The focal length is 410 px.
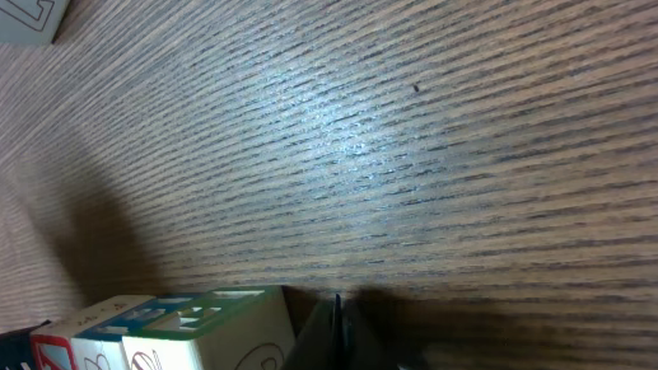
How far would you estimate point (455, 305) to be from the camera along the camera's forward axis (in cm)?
8.4

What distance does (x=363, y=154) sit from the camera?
89mm

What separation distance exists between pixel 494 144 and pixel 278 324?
69mm

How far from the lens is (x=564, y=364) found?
0.244 ft

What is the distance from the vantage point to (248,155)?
109 millimetres

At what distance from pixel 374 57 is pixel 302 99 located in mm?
21

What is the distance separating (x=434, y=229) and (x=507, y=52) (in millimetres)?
36

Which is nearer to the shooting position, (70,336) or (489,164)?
(489,164)

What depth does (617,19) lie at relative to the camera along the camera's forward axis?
0.195 ft

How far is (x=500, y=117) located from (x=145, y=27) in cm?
10.6

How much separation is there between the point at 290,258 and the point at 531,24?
7.5cm

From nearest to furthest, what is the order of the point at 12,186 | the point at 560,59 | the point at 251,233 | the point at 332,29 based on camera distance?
the point at 560,59 < the point at 332,29 < the point at 251,233 < the point at 12,186

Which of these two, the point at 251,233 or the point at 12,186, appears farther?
the point at 12,186

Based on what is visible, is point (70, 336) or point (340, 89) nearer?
point (340, 89)

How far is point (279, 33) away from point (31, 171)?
0.159m

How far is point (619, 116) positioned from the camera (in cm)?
6.2

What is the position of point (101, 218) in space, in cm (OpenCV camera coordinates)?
(-8.7, 1.3, 16.1)

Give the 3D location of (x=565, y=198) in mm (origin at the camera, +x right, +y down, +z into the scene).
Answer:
(40, 2, 69)

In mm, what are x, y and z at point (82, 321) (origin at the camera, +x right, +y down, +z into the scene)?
(-77, 43, 133)

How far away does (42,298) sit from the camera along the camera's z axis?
210 mm

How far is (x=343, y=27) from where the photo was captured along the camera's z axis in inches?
3.38

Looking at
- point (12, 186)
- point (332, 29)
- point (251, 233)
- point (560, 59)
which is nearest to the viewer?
point (560, 59)

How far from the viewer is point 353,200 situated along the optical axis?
3.67 inches
